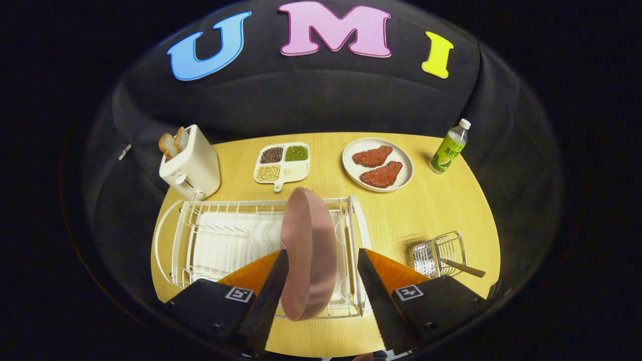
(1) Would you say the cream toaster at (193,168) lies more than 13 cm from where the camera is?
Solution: Yes
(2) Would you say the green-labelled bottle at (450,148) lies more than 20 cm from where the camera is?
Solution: Yes
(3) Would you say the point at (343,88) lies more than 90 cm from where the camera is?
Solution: No
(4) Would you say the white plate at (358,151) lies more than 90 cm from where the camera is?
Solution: No
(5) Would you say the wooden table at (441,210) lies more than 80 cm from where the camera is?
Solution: No
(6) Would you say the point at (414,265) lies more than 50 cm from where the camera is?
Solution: No
